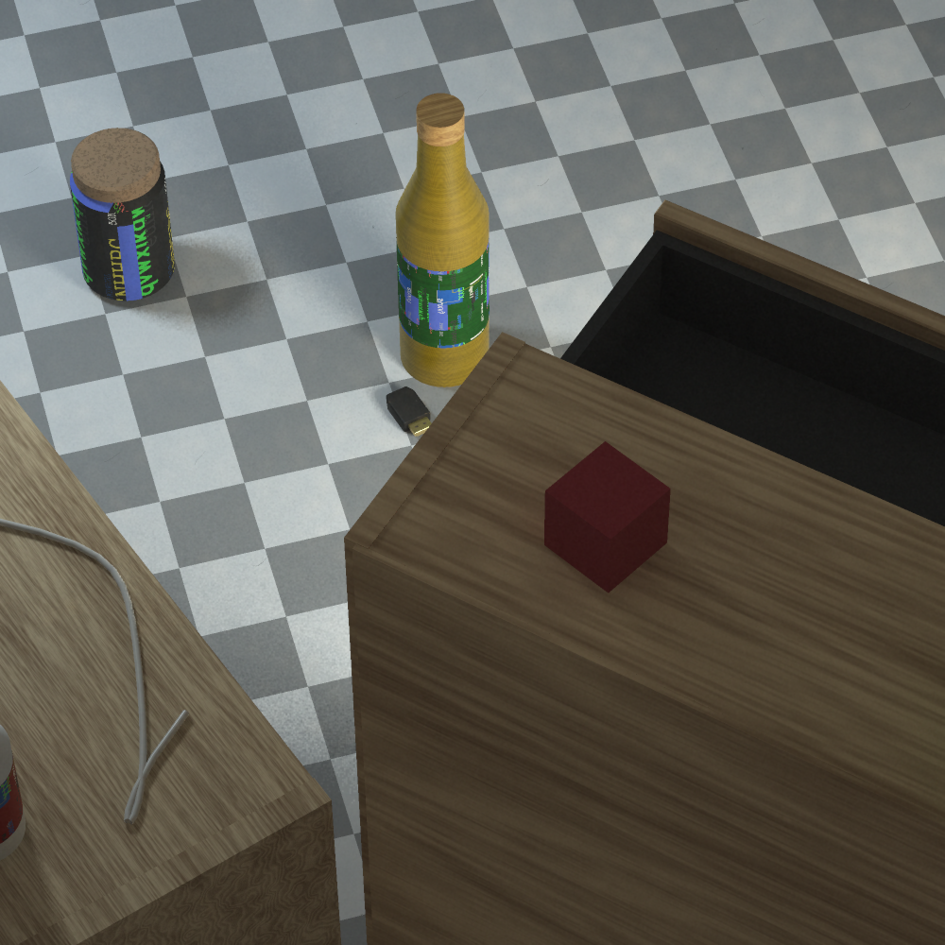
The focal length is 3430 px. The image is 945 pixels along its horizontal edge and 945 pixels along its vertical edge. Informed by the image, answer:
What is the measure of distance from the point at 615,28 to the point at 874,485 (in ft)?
2.64

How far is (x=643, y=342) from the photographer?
1.84 metres

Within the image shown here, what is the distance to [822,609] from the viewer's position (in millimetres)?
1626

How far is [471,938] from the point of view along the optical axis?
1869 mm

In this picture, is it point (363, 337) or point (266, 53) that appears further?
point (266, 53)

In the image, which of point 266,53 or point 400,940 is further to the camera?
point 266,53

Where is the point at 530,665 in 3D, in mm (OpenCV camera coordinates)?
(28, 92, 1639)

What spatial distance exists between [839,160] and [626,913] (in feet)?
2.68

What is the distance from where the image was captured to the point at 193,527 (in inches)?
87.24

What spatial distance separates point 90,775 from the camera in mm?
1846

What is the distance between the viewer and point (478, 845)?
1.79 m

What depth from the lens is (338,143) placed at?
2432mm

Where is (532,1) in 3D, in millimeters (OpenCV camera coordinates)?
(44, -347, 2522)

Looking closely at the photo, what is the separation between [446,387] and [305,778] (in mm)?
502

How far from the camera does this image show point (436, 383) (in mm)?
2287

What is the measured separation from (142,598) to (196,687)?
6.9 cm

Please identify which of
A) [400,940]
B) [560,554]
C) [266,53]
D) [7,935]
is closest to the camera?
[560,554]
